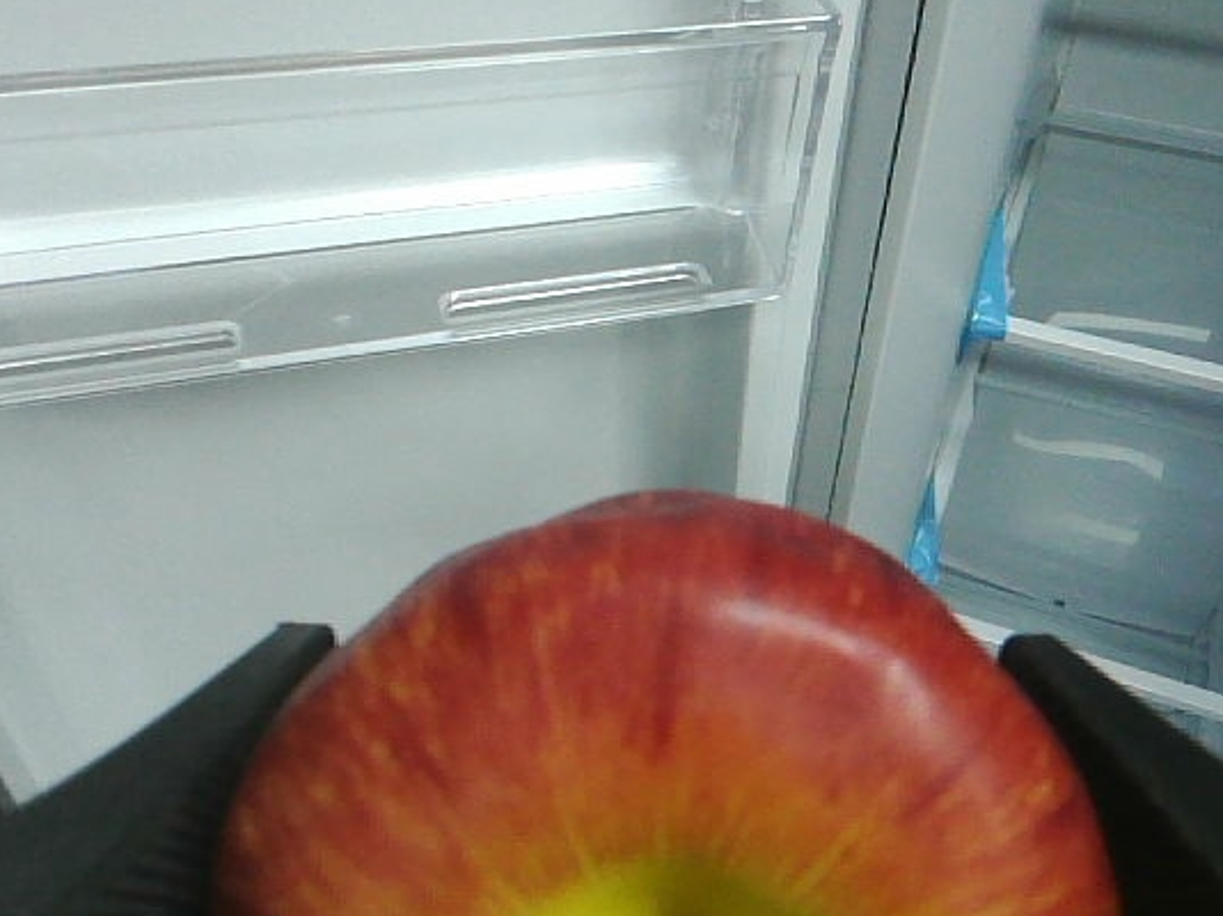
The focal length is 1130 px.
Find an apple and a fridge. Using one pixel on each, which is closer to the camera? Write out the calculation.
Apple: at (667, 752), depth: about 8.6 cm
Fridge: at (379, 241), depth: about 35.2 cm
Compare the depths: 8.6 < 35.2
Answer: apple
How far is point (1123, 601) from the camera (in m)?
1.147
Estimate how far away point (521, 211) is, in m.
0.368
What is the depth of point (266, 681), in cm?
10.2
